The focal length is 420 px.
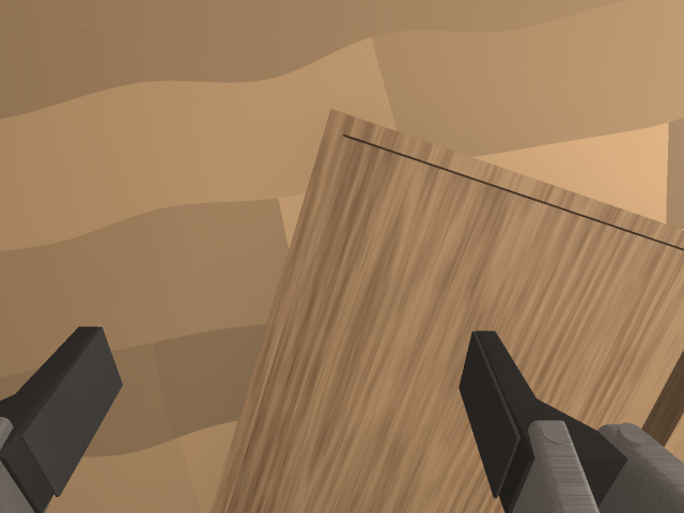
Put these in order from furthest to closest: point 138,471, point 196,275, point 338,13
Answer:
point 138,471 → point 196,275 → point 338,13

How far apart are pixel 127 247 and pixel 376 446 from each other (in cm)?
15.2

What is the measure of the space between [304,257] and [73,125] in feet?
0.354

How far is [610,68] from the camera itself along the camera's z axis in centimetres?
17.7

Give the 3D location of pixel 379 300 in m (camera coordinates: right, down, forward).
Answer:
(0.017, 0.020, 0.192)

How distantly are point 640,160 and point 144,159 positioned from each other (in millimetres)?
217

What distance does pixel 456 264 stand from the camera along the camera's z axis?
191mm

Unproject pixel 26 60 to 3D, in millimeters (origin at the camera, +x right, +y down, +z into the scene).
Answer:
(-123, -77, 163)

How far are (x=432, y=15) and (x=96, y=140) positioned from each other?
0.146 metres

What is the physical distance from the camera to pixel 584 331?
0.203 m

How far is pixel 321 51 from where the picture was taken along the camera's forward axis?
0.169m

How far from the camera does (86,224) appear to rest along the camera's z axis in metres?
0.179

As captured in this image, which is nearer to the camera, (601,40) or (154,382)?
(601,40)

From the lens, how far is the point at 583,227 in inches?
7.48

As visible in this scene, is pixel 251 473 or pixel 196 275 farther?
pixel 251 473

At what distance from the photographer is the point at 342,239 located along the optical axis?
185mm

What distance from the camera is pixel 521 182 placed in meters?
0.169
